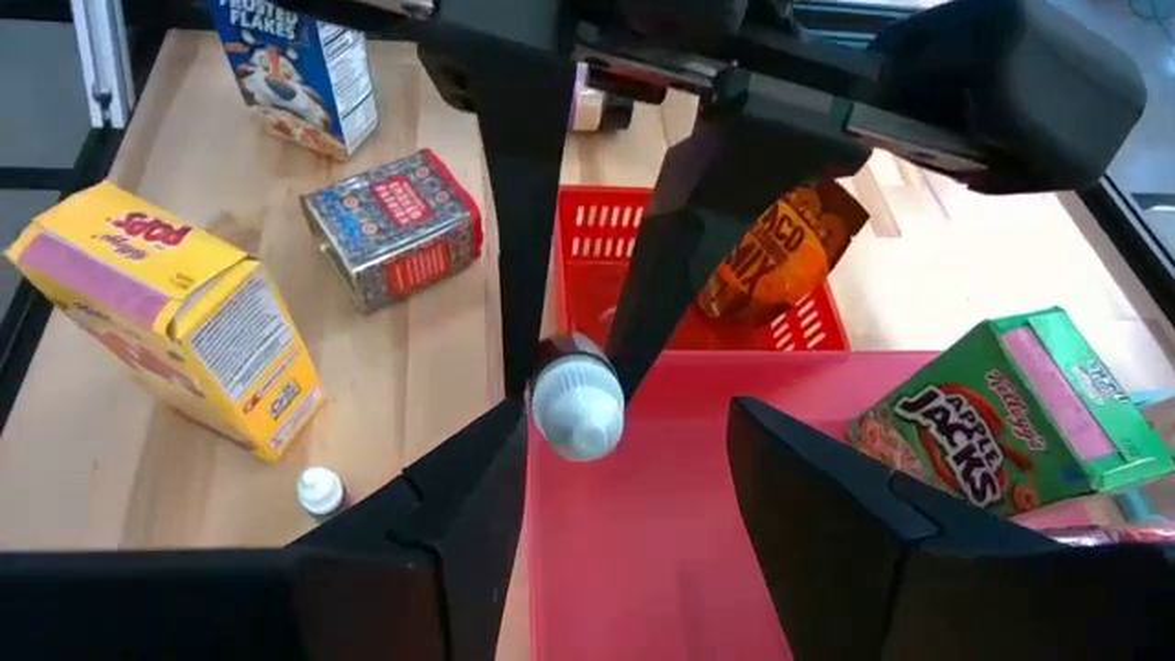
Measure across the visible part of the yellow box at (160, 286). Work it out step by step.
True size ≈ 13.4 cm
Edges: (61, 202), (311, 414)
Apparent size = √((311 - 61)² + (414 - 202)²) = 328 px
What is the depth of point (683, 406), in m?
0.325
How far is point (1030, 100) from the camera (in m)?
0.110
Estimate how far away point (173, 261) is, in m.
0.204
